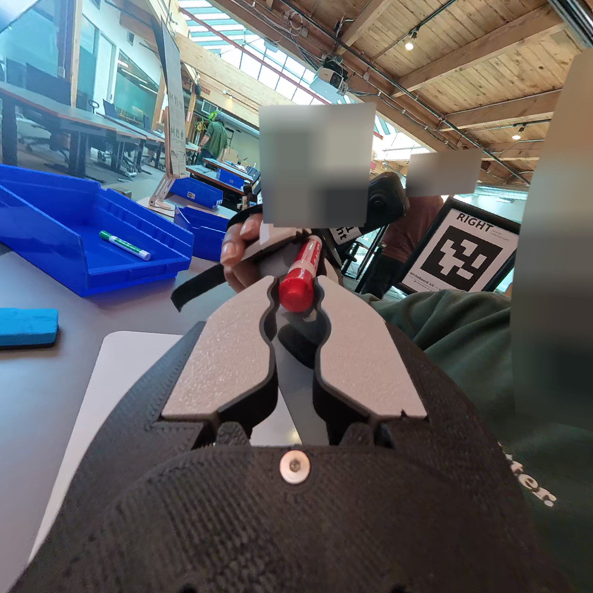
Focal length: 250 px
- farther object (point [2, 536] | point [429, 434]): point [2, 536]
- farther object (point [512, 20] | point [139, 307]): point [512, 20]
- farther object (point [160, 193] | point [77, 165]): point [77, 165]
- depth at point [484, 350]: 13 inches
